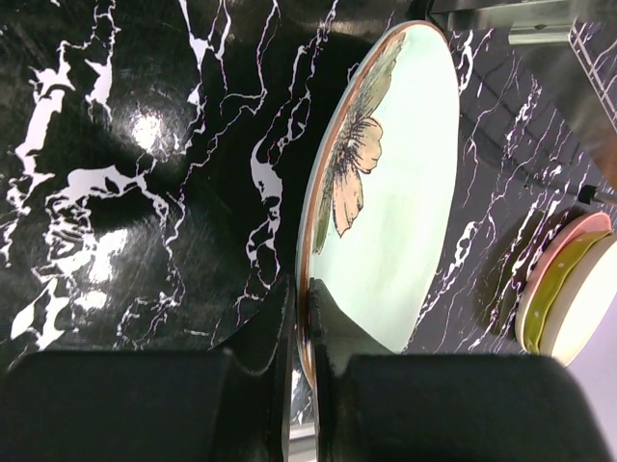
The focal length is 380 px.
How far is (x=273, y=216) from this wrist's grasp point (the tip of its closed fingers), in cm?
7.2

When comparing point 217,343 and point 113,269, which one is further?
point 217,343

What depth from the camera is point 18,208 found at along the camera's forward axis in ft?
0.47

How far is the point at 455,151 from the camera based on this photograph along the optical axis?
24.5 cm

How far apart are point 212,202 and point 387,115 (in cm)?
9.7

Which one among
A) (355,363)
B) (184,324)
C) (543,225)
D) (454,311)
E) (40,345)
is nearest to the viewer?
(355,363)

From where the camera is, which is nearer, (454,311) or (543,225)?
(454,311)

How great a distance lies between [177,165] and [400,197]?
0.437 feet

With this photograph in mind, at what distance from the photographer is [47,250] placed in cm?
15.5

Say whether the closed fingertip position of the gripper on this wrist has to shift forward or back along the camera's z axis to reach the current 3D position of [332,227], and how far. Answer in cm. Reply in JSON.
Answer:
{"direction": "forward", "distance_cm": 2.2}

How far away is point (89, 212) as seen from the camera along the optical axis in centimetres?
15.8

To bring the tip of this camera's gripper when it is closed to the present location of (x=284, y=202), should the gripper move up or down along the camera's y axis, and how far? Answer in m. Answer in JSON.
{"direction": "up", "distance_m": 0.037}

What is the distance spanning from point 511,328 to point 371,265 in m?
0.35

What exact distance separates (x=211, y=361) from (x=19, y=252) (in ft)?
0.52

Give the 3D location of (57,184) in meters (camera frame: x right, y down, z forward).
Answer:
(-0.101, -0.020, 0.148)

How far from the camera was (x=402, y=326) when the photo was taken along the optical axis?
0.25 m

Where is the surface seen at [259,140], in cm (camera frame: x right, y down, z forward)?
(-2.5, -4.8, 19.0)

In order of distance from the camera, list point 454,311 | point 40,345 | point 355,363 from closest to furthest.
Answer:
point 355,363 < point 40,345 < point 454,311

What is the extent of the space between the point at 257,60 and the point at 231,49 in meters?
0.01

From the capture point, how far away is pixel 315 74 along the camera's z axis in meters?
0.19

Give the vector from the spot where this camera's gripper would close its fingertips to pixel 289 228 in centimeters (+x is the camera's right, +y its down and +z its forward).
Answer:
(-1.0, -2.3, 7.2)

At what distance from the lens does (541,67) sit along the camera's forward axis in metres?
0.21

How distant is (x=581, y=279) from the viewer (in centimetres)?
41.5

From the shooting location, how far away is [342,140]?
0.504 ft

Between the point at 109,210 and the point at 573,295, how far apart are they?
463 millimetres

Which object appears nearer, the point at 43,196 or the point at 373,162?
the point at 43,196

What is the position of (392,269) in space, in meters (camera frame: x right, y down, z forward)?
(0.055, 0.024, 0.250)
